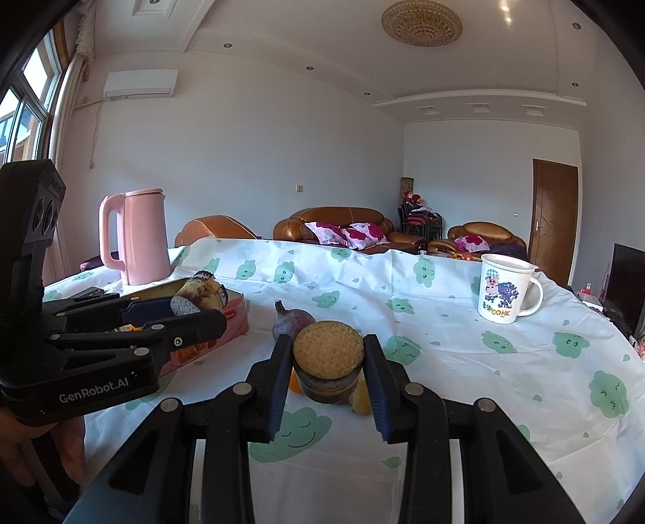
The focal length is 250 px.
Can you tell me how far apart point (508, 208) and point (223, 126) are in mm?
4315

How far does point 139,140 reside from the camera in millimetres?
1623

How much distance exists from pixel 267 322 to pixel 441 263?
34.8 centimetres

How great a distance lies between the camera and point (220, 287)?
157mm

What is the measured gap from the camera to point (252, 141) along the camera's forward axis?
247.3cm

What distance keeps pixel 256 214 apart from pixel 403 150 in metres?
3.45

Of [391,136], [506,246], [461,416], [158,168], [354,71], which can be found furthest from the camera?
[391,136]

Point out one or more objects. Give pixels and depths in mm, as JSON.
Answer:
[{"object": "white cartoon mug", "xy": [505, 290], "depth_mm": 302}, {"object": "tall pink jug", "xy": [139, 238], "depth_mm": 434}, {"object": "stem", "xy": [292, 322], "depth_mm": 249}]

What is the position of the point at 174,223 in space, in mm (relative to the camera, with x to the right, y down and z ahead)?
(-1528, -553, 2129)

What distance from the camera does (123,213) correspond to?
1.306 feet

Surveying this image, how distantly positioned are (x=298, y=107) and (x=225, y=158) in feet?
4.21

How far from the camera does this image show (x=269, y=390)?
3.05 inches

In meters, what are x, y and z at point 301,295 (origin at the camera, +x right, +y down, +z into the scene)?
(-0.043, 0.031, 0.431)

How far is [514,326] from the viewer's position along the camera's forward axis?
0.30 metres

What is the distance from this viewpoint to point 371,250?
284.2 centimetres

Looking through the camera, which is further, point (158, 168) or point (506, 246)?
point (506, 246)

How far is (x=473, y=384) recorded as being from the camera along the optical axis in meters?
0.20

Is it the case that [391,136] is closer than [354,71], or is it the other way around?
[354,71]
